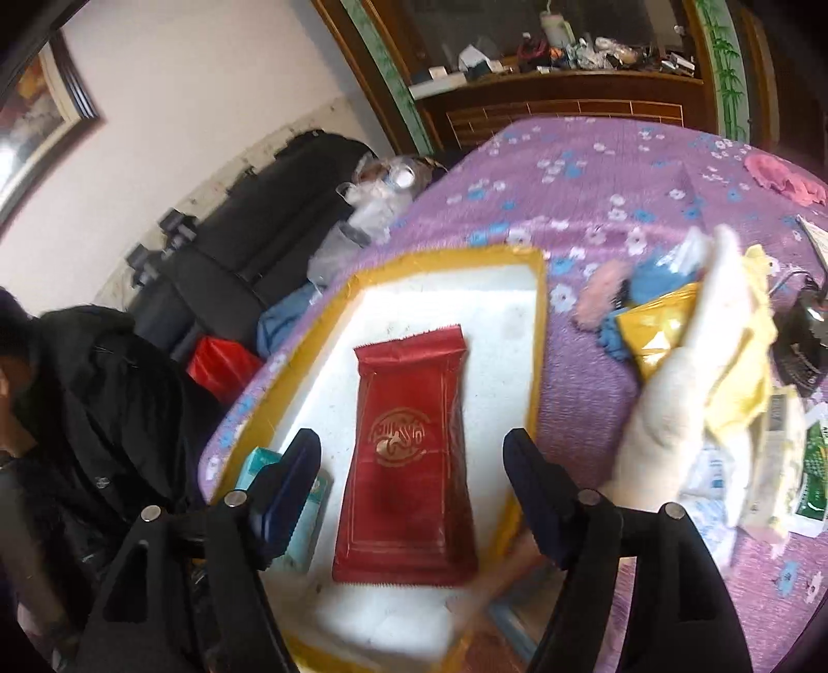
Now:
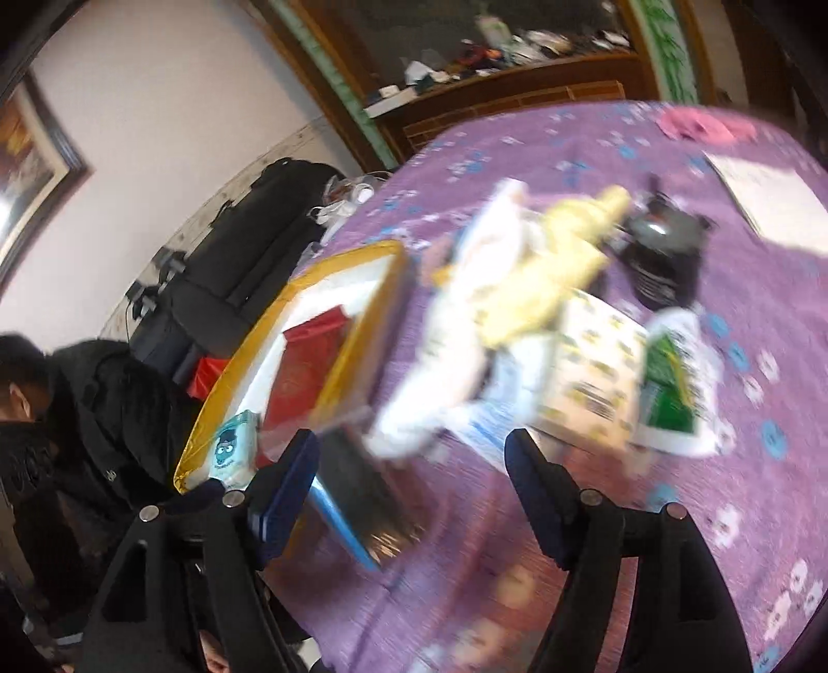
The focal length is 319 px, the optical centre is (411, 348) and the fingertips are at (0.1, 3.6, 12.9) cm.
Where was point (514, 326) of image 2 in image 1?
[734, 412]
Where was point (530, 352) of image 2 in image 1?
[739, 443]
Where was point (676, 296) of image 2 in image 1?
[815, 382]
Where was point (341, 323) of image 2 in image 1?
[456, 351]
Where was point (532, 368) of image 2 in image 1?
[743, 462]
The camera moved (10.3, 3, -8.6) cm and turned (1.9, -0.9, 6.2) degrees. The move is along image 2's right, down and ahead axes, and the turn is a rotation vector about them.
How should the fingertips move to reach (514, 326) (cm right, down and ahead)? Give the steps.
Match in image 1: (734, 412)
Lens distortion: too large to triangulate
Depth by eye ≈ 17.2 cm
Right of the camera = (x - centre x) · depth / focal length = (514 - 411) · 17.2 / 319 = 5.6 cm
Down from the camera = (y - centre y) · depth / focal length = (326 - 348) · 17.2 / 319 = -1.2 cm
From the fingertips = (right, down, depth) - fingertips = (5.6, -1.2, 17.2) - (0.1, 3.6, 12.9) = (5.5, -4.8, 4.3) cm
If I closed now, would that point be between the fingertips? no
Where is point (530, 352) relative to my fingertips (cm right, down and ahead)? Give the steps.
Match in image 1: (739, 443)
Lens distortion: too large to triangulate
Depth by eye ≈ 16.8 cm
Right of the camera ≈ 6.6 cm
Down from the camera ≈ 0.2 cm
From the fingertips = (right, down, depth) - fingertips = (6.6, 0.2, 16.8) - (0.1, 3.6, 12.9) = (6.5, -3.4, 3.9) cm
If I closed now, would that point be between the fingertips? no
